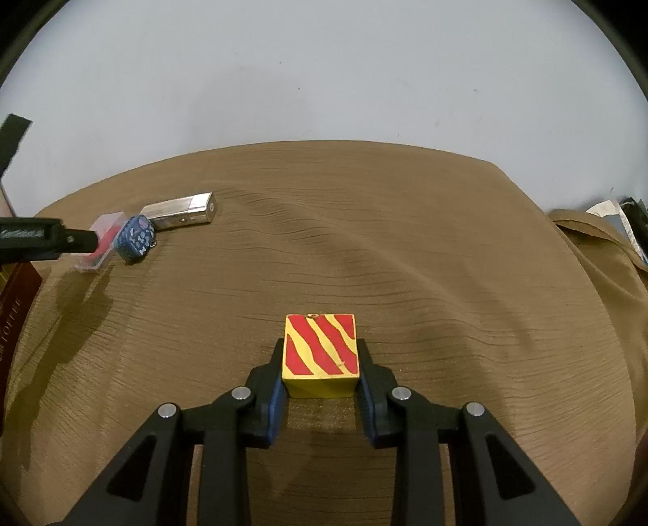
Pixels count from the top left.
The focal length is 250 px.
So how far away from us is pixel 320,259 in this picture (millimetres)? 177 mm
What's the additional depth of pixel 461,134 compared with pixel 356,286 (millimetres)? 177 mm
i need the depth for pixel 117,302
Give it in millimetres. 157 mm
